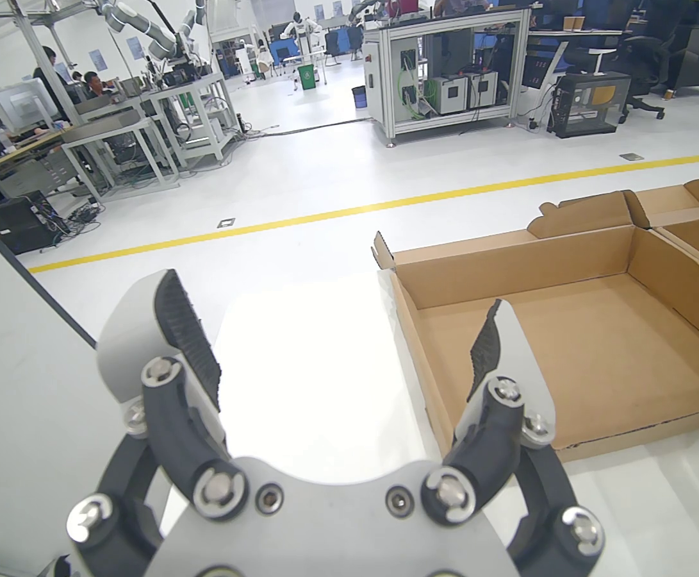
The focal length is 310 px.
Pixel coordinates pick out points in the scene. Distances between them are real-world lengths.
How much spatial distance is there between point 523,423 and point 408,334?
8.98 inches

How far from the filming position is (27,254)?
2.422m

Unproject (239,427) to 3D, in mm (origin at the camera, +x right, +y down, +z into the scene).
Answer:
(-117, 148, 317)

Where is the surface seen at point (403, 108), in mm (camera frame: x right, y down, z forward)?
(512, -1687, 2851)

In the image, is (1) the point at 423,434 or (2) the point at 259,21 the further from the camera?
(2) the point at 259,21

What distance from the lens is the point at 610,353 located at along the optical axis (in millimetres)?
323

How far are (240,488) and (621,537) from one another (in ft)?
0.997

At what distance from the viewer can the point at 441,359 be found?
1.138 ft

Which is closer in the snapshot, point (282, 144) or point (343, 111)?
point (282, 144)

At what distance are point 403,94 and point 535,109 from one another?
1.209m

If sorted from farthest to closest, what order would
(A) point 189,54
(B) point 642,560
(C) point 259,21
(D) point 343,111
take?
(C) point 259,21, (D) point 343,111, (A) point 189,54, (B) point 642,560

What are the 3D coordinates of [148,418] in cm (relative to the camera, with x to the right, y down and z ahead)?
(-4.7, 3.0, 6.8)

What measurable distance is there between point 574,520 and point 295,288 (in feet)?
1.463

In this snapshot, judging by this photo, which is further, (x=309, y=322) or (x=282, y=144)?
(x=282, y=144)

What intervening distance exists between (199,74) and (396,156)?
253.7 cm

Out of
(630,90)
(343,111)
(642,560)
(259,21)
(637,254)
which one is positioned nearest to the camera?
(642,560)

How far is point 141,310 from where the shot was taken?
82 mm

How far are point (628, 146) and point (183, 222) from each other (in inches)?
138.52

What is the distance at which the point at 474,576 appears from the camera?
0.157ft

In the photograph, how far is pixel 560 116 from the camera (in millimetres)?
2506

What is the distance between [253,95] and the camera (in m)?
5.479

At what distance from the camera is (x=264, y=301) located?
470mm

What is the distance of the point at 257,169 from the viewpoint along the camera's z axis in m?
3.058
